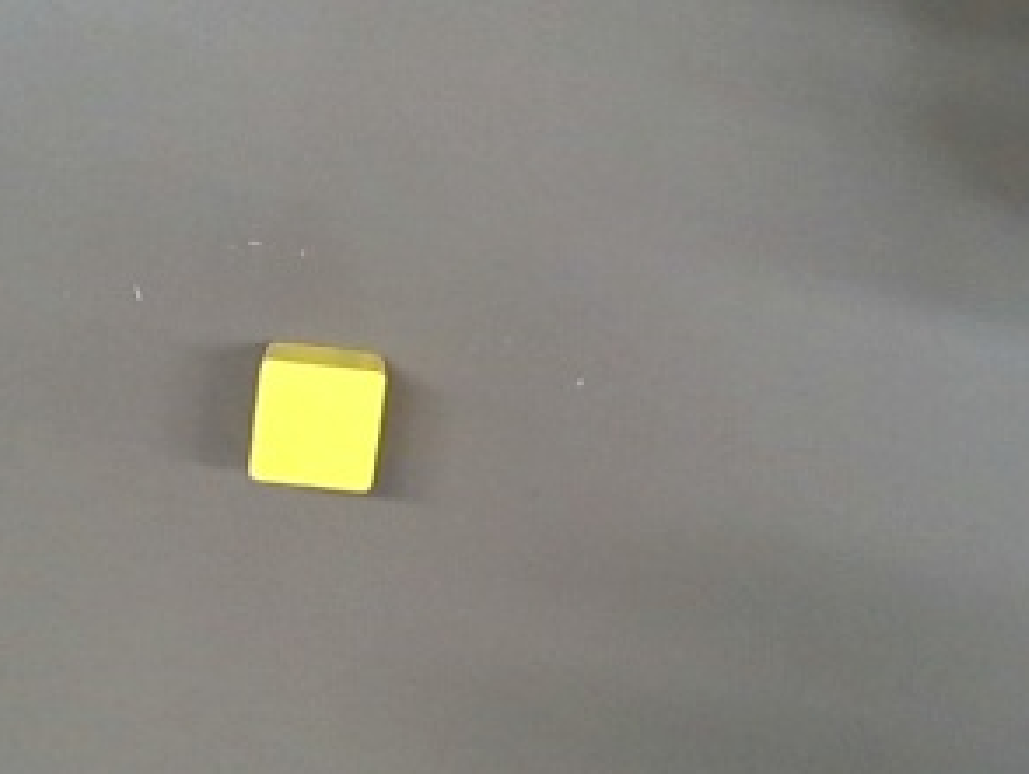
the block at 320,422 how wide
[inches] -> In reality, the block at 320,422 is 2.0 in wide.
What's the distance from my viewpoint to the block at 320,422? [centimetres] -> Measured from the camera, the block at 320,422 is 53.1 cm away.
